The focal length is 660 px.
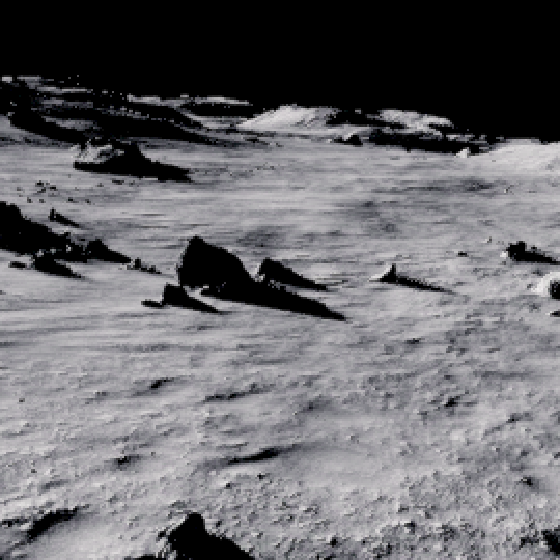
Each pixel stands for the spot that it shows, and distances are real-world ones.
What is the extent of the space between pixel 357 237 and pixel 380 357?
19.3 m

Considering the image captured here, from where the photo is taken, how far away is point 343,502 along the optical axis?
597 centimetres

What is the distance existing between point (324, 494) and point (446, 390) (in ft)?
14.6

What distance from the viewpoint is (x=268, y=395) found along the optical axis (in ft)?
30.3

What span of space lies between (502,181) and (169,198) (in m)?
44.8

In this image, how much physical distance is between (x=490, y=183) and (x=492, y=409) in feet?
213

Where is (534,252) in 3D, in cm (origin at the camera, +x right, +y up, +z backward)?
(1174, 132, -2914)

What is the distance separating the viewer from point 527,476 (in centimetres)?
688

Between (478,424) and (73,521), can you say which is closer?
(73,521)

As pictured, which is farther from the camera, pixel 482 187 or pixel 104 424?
pixel 482 187

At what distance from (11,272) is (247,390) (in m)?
11.5

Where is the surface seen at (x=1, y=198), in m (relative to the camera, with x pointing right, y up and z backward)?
(-12.61, 3.71, -35.44)

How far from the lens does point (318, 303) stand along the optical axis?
1726 cm

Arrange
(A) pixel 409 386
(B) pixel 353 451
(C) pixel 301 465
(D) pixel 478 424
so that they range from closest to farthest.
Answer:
(C) pixel 301 465 < (B) pixel 353 451 < (D) pixel 478 424 < (A) pixel 409 386

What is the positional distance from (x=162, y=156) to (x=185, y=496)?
7154 centimetres

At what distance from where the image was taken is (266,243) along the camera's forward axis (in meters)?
27.7

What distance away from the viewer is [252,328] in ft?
45.4

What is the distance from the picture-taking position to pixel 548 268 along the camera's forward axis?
25.1m

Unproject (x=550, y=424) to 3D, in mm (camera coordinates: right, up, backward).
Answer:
(3758, -2015, -8601)

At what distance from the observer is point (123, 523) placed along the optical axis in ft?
17.9

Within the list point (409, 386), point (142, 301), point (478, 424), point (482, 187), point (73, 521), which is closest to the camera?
point (73, 521)

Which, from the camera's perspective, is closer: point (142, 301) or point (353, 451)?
point (353, 451)

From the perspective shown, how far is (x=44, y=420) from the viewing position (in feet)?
25.9
